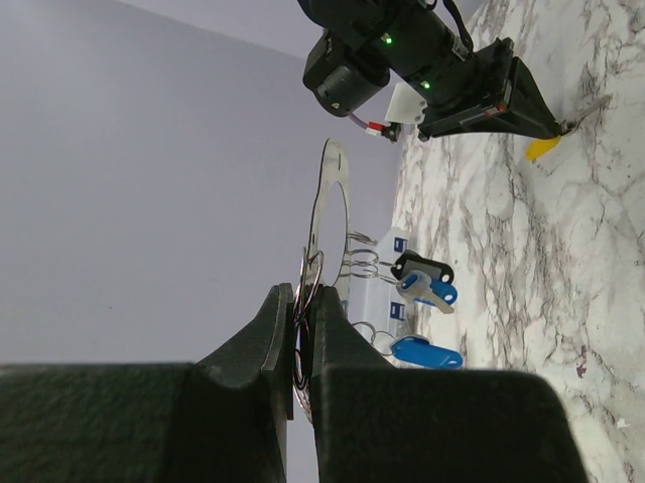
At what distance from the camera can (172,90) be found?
80.4cm

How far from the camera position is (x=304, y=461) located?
0.707 meters

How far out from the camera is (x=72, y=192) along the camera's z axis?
716mm

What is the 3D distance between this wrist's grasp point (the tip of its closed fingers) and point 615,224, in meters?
0.284

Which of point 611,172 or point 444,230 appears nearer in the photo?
point 611,172

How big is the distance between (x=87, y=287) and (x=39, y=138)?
29.4cm

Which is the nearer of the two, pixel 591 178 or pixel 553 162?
pixel 591 178

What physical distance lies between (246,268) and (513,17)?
59.2 centimetres

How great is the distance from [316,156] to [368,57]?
50.1 cm

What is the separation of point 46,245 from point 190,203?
10.04 inches

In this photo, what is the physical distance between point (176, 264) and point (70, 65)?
447 mm

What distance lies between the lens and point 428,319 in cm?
57.4

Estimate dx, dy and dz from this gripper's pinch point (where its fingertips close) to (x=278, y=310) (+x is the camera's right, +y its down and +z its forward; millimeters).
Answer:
(-7, -1, -36)

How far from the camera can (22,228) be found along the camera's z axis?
2.242 ft

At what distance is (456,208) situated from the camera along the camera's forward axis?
1.889 ft

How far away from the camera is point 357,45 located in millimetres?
326

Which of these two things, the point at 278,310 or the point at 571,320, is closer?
the point at 278,310

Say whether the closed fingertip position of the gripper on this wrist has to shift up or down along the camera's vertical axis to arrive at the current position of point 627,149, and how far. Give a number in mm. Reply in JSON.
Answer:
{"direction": "up", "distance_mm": 96}

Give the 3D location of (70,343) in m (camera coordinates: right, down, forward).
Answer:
(-0.435, 0.166, 0.665)

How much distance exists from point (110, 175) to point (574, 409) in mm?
784

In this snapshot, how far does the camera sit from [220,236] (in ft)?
2.507

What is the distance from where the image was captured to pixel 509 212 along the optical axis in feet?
1.462

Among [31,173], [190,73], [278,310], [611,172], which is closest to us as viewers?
[278,310]

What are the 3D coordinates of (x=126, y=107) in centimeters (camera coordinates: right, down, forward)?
(-39.4, -27.5, 77.3)

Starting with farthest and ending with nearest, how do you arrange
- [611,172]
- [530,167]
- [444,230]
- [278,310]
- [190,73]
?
[190,73]
[444,230]
[530,167]
[611,172]
[278,310]

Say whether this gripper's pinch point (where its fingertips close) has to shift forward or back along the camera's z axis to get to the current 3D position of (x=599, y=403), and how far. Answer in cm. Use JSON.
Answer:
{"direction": "forward", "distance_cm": 13.4}

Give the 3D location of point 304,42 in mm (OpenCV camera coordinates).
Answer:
(-45, -443, 852)
